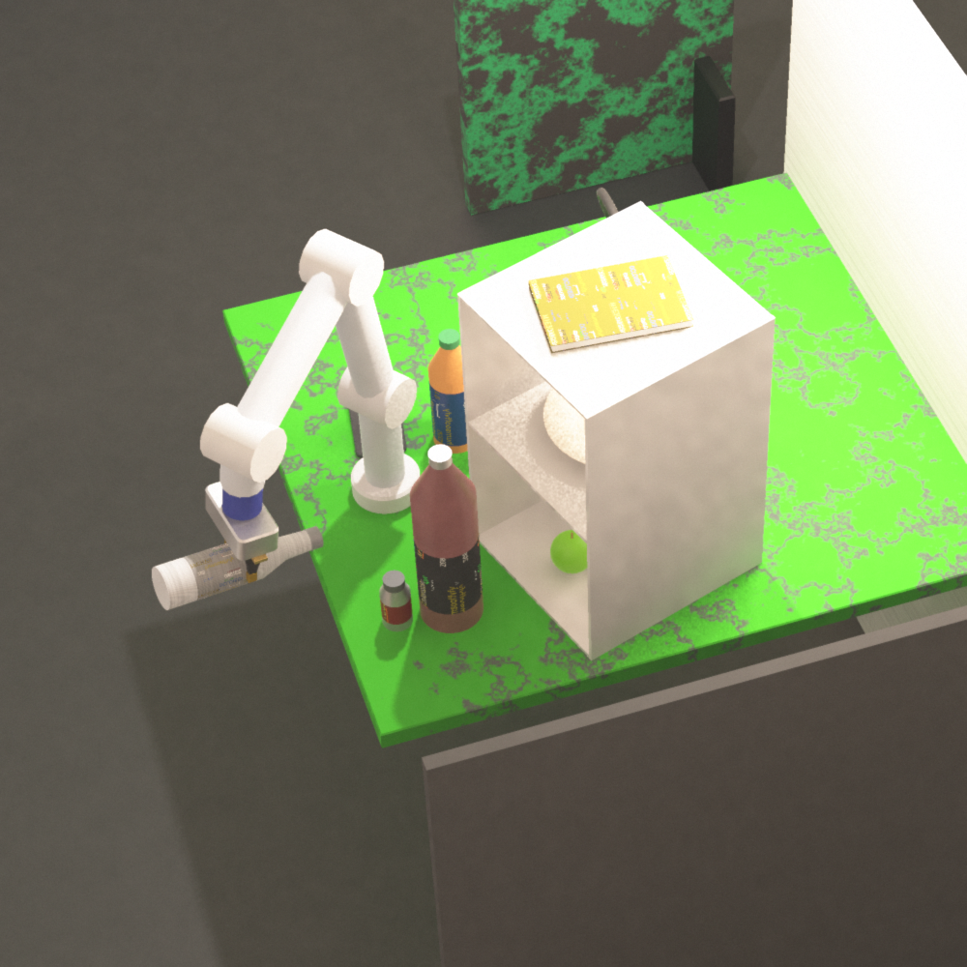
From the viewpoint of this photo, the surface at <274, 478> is 15.9 feet away.
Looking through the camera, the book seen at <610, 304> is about 11.3 feet away.
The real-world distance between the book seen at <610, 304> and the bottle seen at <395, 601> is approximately 1.7 feet.
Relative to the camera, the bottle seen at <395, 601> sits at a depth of 12.0 feet.
